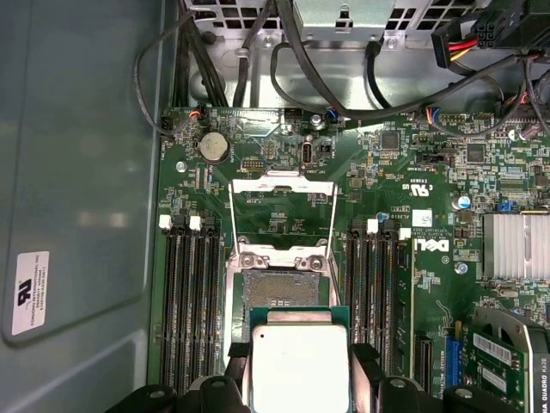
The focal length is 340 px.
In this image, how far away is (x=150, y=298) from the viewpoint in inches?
9.37

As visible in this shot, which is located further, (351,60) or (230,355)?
(351,60)

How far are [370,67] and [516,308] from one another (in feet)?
0.633

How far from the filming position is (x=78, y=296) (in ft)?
0.526

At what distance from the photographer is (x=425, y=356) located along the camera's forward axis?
0.217 meters

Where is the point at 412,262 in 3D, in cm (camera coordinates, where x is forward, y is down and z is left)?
(19.7, 3.0, -8.0)

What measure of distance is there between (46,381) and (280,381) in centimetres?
9.9

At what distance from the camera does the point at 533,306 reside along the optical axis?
0.223 meters

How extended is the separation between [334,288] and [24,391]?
0.170 meters

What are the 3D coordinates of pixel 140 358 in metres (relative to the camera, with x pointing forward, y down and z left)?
(0.232, 0.101, 0.092)

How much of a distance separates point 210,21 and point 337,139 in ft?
0.416

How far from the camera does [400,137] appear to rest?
23.6 cm

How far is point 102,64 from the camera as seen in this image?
0.173 meters

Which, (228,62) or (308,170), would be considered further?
(228,62)

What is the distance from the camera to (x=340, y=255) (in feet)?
0.762

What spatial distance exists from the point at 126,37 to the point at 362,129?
160 millimetres

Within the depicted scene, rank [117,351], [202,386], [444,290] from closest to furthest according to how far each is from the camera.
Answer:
[202,386] < [117,351] < [444,290]

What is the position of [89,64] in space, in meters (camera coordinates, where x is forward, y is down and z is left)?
(0.162, -0.071, 0.089)

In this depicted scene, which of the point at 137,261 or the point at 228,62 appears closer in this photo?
the point at 137,261

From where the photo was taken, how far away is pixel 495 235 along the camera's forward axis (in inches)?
8.67

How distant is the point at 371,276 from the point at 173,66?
0.215 meters

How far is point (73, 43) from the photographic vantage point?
14.8cm

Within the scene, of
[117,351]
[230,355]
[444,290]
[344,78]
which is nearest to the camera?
[230,355]
